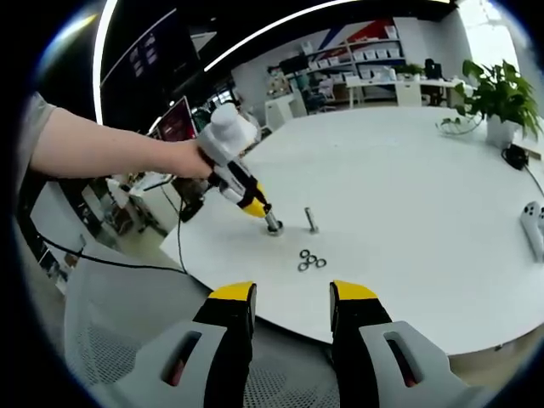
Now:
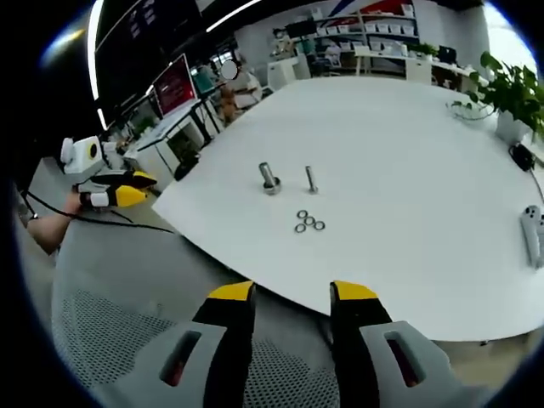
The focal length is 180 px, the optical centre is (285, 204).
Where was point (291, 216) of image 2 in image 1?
[294, 256]
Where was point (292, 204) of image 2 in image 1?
[295, 244]
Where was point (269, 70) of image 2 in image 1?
[266, 109]
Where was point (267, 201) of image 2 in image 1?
[271, 243]
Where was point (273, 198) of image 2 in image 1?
[276, 240]
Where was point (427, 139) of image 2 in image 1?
[421, 164]
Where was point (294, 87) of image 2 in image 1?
[291, 126]
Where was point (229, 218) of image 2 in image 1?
[236, 259]
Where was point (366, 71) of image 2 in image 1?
[359, 102]
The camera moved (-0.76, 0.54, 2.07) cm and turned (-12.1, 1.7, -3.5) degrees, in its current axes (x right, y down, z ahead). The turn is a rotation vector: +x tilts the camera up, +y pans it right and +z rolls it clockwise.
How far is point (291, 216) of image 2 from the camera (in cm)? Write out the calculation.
Match in image 1: (294, 256)
Lens distortion: small
Without the rotation = (294, 256) rotated by (12.1, -1.7, 3.5) degrees = (286, 217)
Disparity in x = 286 − 291 = -5 px, too small to triangulate
Estimated depth ≈ 31.9 cm
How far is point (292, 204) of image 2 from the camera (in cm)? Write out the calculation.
Match in image 1: (295, 244)
Lens distortion: small
Without the rotation = (295, 244) rotated by (12.1, -1.7, 3.5) degrees = (288, 206)
Disparity in x = 288 − 292 = -4 px, too small to triangulate
Estimated depth ≈ 33.5 cm
